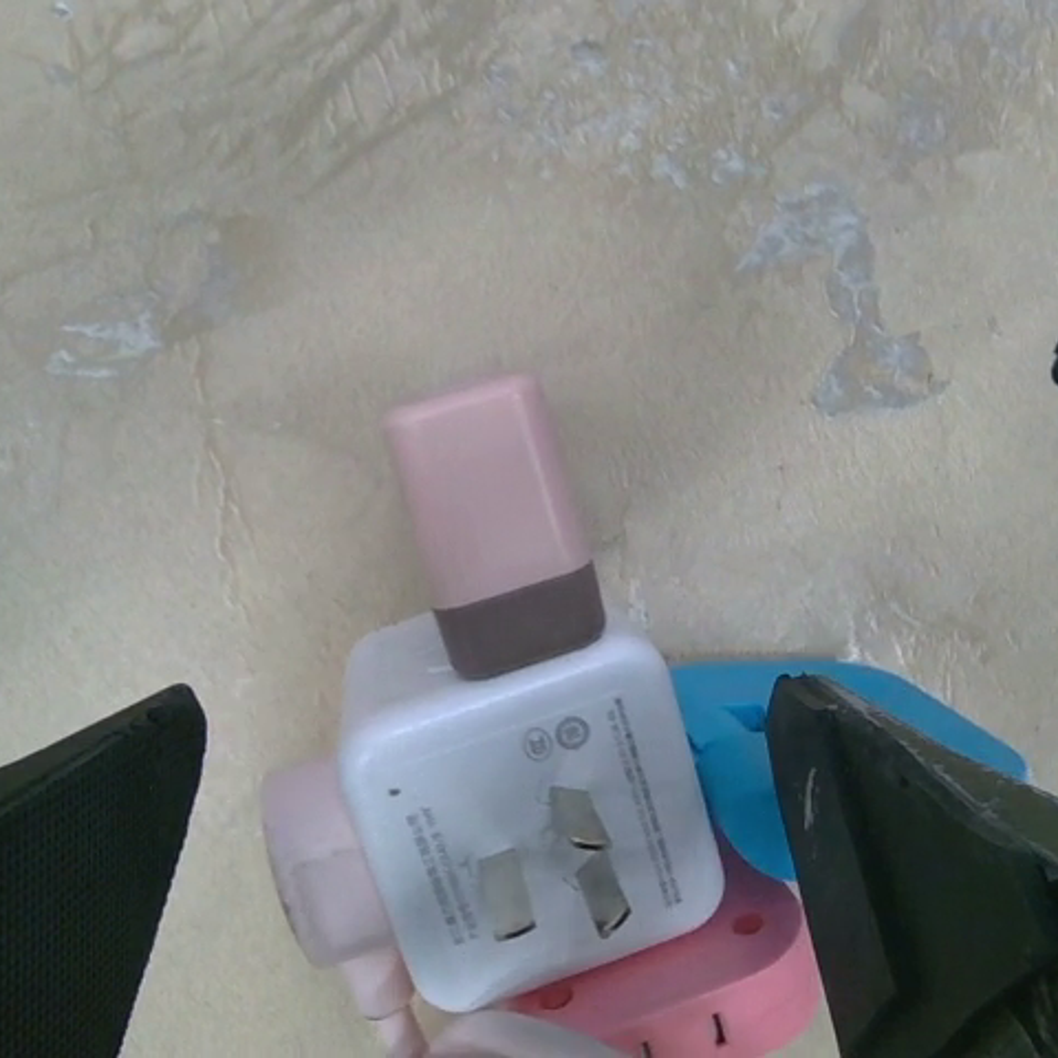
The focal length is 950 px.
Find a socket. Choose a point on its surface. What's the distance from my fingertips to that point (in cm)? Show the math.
Where the fingertips would meet: pixel (499, 693), depth ≈ 14.8 cm
Socket: pixel (536, 827), depth ≈ 15.5 cm
Ahead = object depth - fingertip depth = 15.5 - 14.8 = 0.7 cm
Right of the fingertips ≈ 0.6 cm
Down from the fingertips ≈ 2.3 cm
Straight-line distance = √(ahead² + right² + down²) = √(0.7² + 0.6² + 2.3²) = 2.5 cm
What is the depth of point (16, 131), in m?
0.201
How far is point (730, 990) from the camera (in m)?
0.155
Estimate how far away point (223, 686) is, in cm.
20.9
